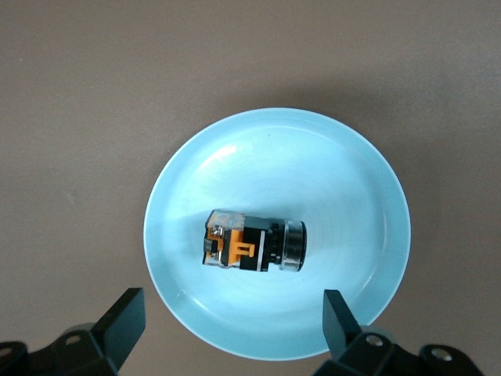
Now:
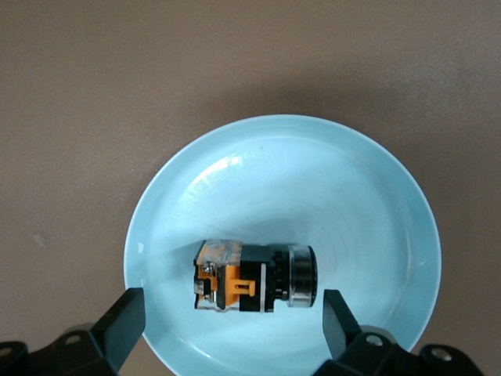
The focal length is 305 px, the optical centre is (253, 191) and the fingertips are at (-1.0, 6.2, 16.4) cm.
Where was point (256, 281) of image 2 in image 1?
[256, 245]
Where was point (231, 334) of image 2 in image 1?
[230, 290]
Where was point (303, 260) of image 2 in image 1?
[295, 232]
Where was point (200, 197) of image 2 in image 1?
[213, 173]
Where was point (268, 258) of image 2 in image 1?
[267, 226]
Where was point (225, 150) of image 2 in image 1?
[238, 134]
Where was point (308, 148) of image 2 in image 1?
[309, 139]
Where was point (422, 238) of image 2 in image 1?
[397, 226]
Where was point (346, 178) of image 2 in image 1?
[338, 168]
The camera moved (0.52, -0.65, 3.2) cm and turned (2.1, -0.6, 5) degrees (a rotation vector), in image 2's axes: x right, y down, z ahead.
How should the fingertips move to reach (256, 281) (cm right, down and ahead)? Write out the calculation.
Same point in image 1: (256, 245)
Lens distortion: small
Corrected for the turn = (256, 245) rotated by (-2.1, 0.6, -5) degrees = (264, 256)
Disparity in y = 256 - 281 = -25 px
Pixels from centre = 256 - 191 = 65 px
Depth = (focal length · move down - pixels from centre · move ahead) / disparity = (305 · (-0.65) - 65 · 3.2) / (-25) = (-198.25 - 208) / (-25) = -406.25 / (-25) = 16.2 cm
Right of the camera = (x - centre x) · depth / focal length = (256 - 253) · 16.2 / 305 = 0.2 cm
Down from the camera = (y - centre y) · depth / focal length = (281 - 191) · 16.2 / 305 = 4.8 cm
Offset = (right, down, depth) - fingertips = (0.2, 4.8, 16.2) - (-1.0, 6.2, 16.4) = (1.2, -1.4, -0.2) cm
Between the fingers? maybe
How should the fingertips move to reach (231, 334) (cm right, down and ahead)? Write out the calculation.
Same point in image 1: (230, 290)
Lens distortion: small
Corrected for the turn = (230, 290) rotated by (-2.1, 0.6, -5) degrees = (242, 304)
Disparity in y = 304 - 334 = -30 px
Pixels from centre = 304 - 191 = 113 px
Depth = (focal length · move down - pixels from centre · move ahead) / disparity = (305 · (-0.65) - 113 · 3.2) / (-30) = (-198.25 - 361.6) / (-30) = -559.85 / (-30) = 18.7 cm
Right of the camera = (x - centre x) · depth / focal length = (231 - 253) · 18.7 / 305 = -1.3 cm
Down from the camera = (y - centre y) · depth / focal length = (334 - 191) · 18.7 / 305 = 8.8 cm
Offset = (right, down, depth) - fingertips = (-1.3, 8.8, 18.7) - (-1.0, 6.2, 16.4) = (-0.3, 2.6, 2.3) cm
Between the fingers? no
